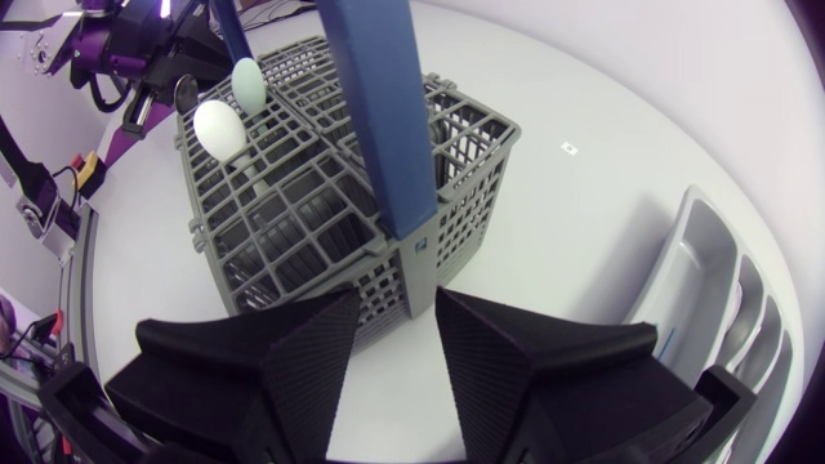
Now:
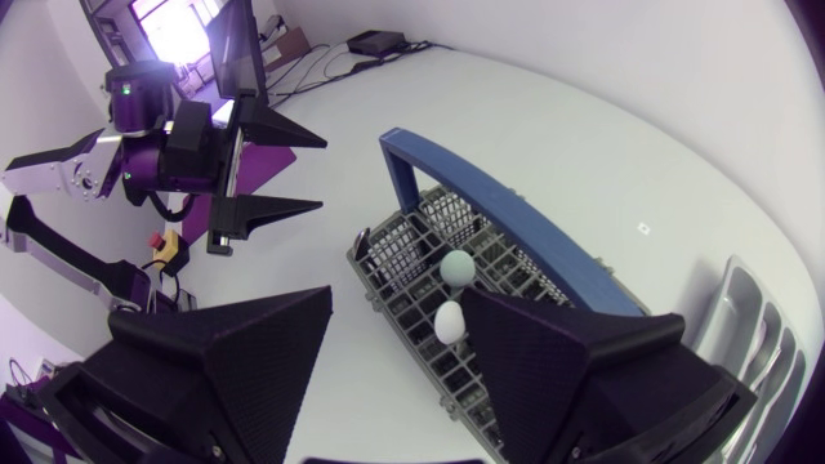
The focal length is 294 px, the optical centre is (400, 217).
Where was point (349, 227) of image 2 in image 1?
hidden
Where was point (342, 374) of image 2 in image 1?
[185, 277]
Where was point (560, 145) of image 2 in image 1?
[478, 66]
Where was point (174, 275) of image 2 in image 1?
[87, 196]
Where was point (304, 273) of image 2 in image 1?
[183, 179]
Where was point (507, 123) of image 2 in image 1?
[425, 47]
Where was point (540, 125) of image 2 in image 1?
[461, 51]
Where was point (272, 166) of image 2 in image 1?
hidden
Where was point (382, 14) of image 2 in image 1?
out of view
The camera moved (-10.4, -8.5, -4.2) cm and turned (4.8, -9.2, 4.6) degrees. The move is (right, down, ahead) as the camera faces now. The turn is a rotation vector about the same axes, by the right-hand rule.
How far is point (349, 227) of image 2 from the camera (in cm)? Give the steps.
Match in image 1: hidden, so can't triangulate
Depth by eye ≈ 43.8 cm
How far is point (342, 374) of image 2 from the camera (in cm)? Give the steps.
Match in image 1: (185, 277)
Lens distortion: too large to triangulate
Depth by eye ≈ 30.0 cm
